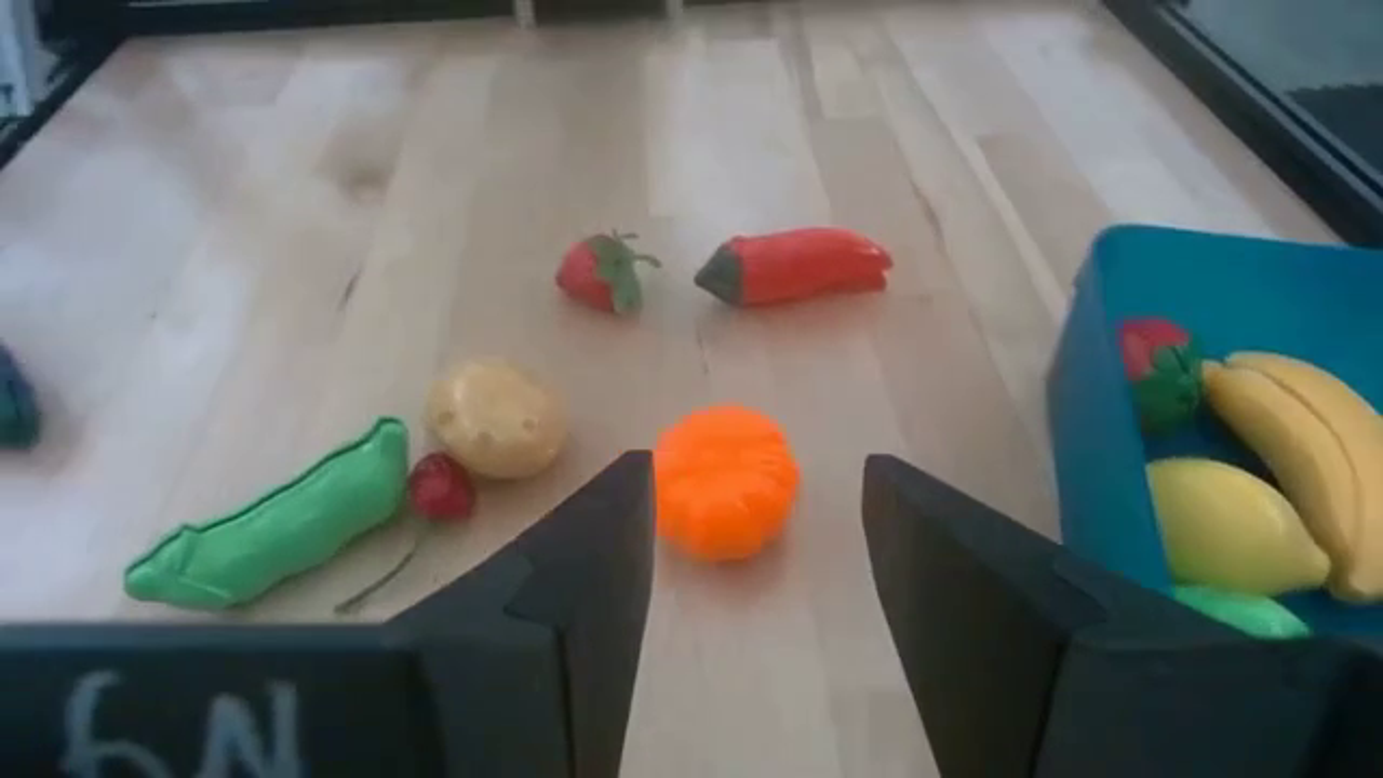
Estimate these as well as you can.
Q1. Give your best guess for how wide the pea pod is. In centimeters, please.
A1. 2.9 cm

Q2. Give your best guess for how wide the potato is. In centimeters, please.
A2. 5.2 cm

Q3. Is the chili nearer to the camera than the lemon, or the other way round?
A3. The lemon

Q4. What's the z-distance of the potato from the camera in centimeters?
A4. 24.3 cm

